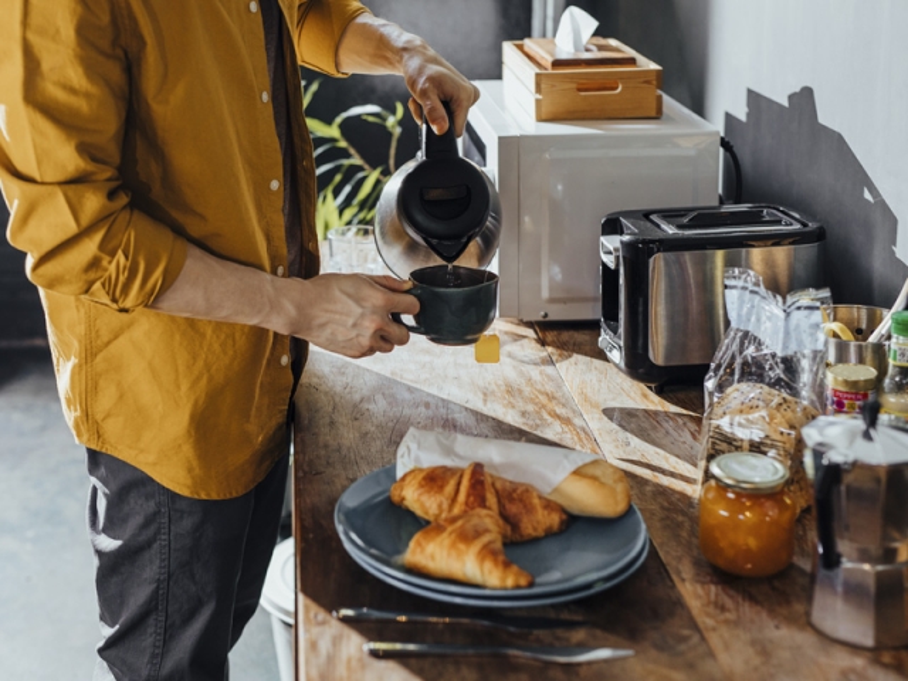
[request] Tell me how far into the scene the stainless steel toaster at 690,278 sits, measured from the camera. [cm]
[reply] 178 cm.
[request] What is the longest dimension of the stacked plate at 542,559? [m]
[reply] 0.26 m.
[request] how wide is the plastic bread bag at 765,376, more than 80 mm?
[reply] Yes.
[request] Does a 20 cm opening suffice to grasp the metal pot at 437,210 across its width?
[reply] Yes.
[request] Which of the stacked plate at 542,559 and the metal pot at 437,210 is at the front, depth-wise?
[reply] The stacked plate.
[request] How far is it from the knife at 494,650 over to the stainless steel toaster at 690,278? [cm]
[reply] 62 cm.
